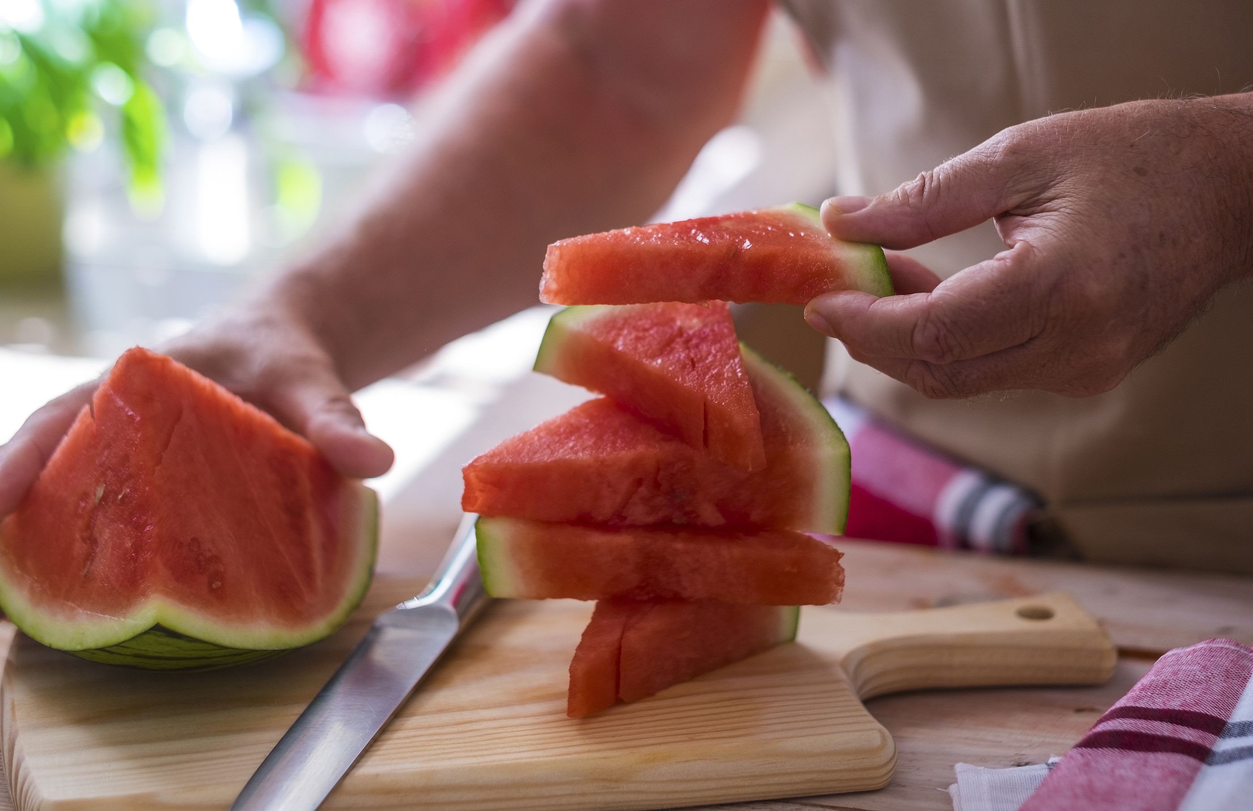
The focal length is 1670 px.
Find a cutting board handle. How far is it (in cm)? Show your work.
Location: (975, 647)
Endpoints: (842, 652), (1110, 642)
Size in the image = √((1110 − 842)² + (652 − 642)²) = 268 px
True size ≈ 9.5 cm
Depth = focal length × true size / size in the image = 1670 × 9.5 / 268 = 59.2 cm
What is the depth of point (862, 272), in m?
0.51
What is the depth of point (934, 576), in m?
0.68
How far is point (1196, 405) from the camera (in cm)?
68.1
